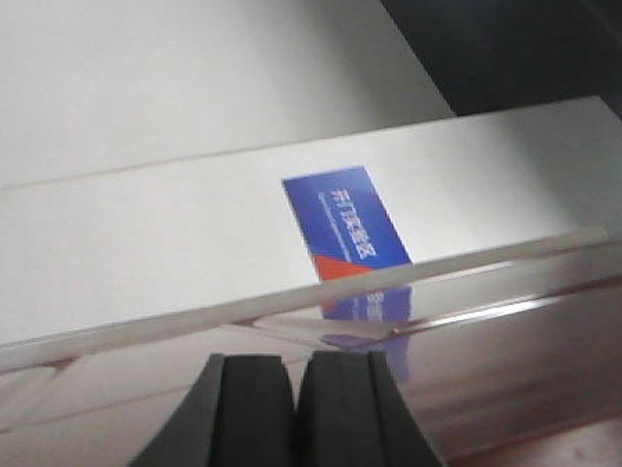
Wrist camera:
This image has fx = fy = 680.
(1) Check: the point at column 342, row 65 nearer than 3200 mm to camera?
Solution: Yes
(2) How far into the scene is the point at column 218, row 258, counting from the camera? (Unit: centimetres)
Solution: Its depth is about 154.6 cm.
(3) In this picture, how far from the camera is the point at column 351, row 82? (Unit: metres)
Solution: Its depth is about 2.515 m.
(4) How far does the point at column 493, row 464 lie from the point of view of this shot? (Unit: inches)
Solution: Maybe 8.9 in.
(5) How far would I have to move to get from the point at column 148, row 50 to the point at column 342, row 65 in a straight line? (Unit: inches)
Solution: They're about 27.8 in apart.
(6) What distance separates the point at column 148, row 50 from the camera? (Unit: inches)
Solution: 95.0 in.
